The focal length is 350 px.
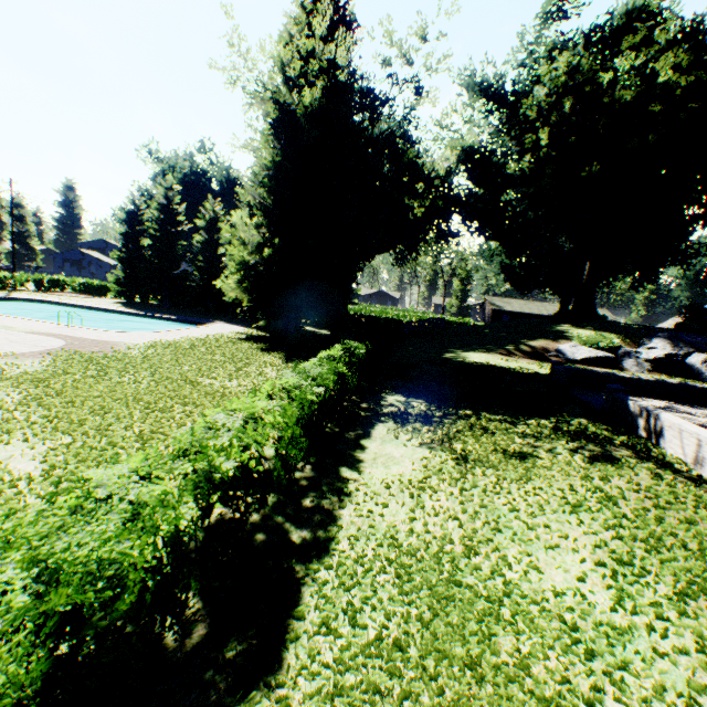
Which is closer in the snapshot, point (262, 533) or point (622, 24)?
point (262, 533)

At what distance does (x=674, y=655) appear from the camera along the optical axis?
3490mm

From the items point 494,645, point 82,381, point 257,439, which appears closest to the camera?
point 494,645

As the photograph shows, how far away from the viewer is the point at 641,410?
32.2ft

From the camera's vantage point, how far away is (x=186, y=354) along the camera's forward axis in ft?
56.1

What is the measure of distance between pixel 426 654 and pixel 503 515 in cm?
305

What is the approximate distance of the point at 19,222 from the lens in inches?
2825

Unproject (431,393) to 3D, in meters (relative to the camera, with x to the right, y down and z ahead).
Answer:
(3.30, 1.71, 14.98)

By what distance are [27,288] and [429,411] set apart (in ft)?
164

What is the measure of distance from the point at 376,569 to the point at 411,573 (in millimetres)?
469

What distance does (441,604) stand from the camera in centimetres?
417

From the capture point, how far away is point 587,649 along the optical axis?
358 centimetres

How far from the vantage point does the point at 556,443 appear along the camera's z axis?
359 inches

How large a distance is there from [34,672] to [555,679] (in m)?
4.16

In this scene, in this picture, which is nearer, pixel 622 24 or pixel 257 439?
pixel 257 439

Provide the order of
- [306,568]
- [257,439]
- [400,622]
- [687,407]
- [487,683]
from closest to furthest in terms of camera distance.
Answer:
1. [487,683]
2. [400,622]
3. [306,568]
4. [257,439]
5. [687,407]

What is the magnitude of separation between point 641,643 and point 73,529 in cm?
541

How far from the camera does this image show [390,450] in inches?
348

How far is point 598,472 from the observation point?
24.2 ft

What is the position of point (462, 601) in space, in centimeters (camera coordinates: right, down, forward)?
(130, 297, 423)

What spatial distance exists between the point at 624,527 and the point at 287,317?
25.2 meters

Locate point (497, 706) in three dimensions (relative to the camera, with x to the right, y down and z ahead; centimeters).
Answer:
(127, 310, 310)
